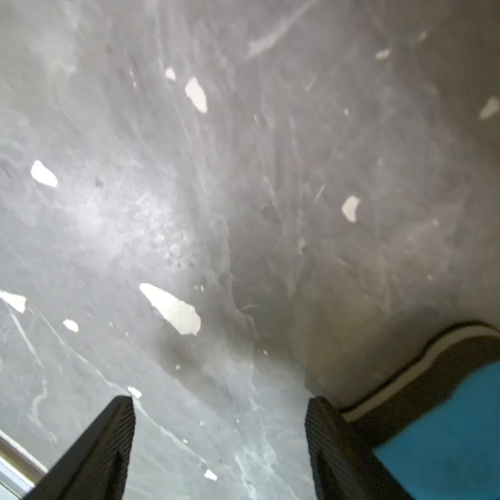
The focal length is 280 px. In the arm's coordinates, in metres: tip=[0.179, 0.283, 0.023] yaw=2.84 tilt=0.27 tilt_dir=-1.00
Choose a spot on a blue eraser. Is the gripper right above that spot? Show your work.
Blue eraser: pixel (499, 424)
Spot straight below the gripper: (224, 379)
Offset right in the picture ≈ 0.077 m
Offset up in the picture ≈ 0.014 m (as if seen from straight overhead; perspective puts the point's pixel below the landing spot)
Picture right, in the arm's axes = (cos(yaw), sin(yaw)) = (cos(2.84), sin(2.84)) = (-0.955, 0.297)
Picture up, in the arm's axes = (-sin(yaw), cos(yaw)) = (-0.297, -0.955)
Move = offset right × picture right + offset up × picture up = 0.077 × (-0.955, 0.297) + 0.014 × (-0.297, -0.955) = (-0.078, 0.009) m
New position = tip + move = (0.179, 0.283) + (-0.078, 0.009) = (0.101, 0.292) m
Length of the move = √((-0.078)² + 0.009²) = 0.079 m
Lined up (within 0.02 m)? 0.079 ≥ 0.02, so no
